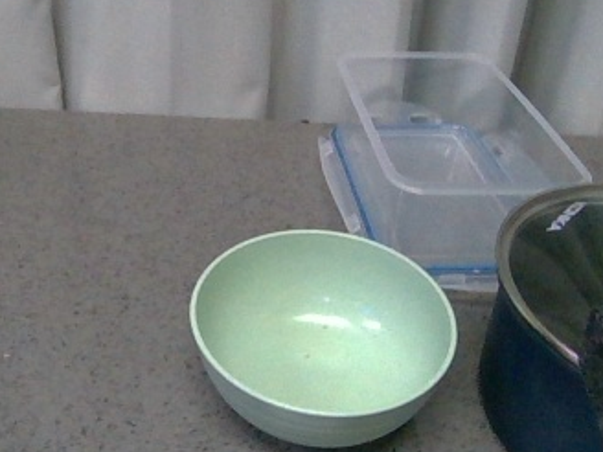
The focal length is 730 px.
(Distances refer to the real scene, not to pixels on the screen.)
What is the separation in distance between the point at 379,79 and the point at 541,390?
14.09 inches

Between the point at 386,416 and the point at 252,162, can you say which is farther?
the point at 252,162

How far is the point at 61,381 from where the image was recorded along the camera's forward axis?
0.408 m

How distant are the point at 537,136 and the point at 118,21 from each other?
356mm

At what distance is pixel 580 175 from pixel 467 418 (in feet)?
0.616

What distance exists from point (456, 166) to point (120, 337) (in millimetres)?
331

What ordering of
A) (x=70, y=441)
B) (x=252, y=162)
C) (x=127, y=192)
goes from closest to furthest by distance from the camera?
(x=70, y=441)
(x=127, y=192)
(x=252, y=162)

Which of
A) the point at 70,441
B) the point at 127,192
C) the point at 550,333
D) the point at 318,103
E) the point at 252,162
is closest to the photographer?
the point at 550,333

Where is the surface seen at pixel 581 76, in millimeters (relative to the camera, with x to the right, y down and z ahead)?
(248, -135, 679)

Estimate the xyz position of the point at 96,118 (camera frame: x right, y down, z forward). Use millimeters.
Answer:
(-194, -102, 674)

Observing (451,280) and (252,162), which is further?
(252,162)

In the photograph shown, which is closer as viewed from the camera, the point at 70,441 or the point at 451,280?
the point at 70,441

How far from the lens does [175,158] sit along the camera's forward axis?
24.38 inches

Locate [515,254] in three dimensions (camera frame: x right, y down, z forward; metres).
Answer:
(0.106, 0.013, 0.387)

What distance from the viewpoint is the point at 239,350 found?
0.415 metres

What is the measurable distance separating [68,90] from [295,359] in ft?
1.255

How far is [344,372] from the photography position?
425 millimetres

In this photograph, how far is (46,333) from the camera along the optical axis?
1.431 ft

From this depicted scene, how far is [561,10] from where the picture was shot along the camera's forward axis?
26.18 inches

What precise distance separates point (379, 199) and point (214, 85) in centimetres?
22.8

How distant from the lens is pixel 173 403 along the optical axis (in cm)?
40.3

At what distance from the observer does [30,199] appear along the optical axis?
0.554 metres

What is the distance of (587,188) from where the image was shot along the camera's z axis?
42.8cm
